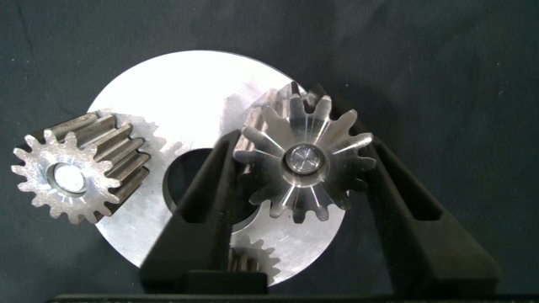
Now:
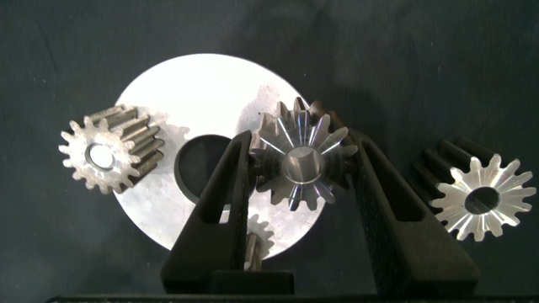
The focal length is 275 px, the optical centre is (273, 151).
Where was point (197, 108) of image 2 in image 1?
[193, 118]
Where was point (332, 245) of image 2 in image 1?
[342, 270]
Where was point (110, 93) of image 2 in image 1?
[80, 95]
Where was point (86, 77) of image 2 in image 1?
[47, 72]
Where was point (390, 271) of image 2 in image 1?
on the gripper
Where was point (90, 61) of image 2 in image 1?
[52, 53]
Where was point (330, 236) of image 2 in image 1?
[341, 261]
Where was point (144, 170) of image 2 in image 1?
[125, 194]
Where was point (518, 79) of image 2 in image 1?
out of view
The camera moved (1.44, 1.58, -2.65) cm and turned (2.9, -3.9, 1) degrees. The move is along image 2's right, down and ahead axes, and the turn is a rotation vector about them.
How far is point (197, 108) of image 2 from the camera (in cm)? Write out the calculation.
In image 1: (193, 118)
Lens distortion: small
With the camera's turn undone = (193, 118) rotated by (-2.9, 3.9, -1) degrees = (213, 134)
Disparity in y = 134 - 108 = 26 px
Pixels from centre = 134 - 151 = -17 px
Depth = (focal length × move down - pixels from centre × move ahead) / disparity = (275 × 1.58 - (-17) × (-2.65)) / 26 = (434.5 - 45.05) / 26 = 389.45 / 26 = 15.0 cm
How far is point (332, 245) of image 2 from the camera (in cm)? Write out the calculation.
In image 1: (342, 270)
Lens distortion: small
With the camera's turn undone = (342, 270) rotated by (-2.9, 3.9, -1) degrees = (367, 288)
Disparity in y = 288 - 245 = 43 px
Pixels from centre = 288 - 151 = 137 px
Depth = (focal length × move down - pixels from centre × move ahead) / disparity = (275 × 1.58 - 137 × (-2.65)) / 43 = (434.5 - (-363.05)) / 43 = 797.55 / 43 = 18.5 cm
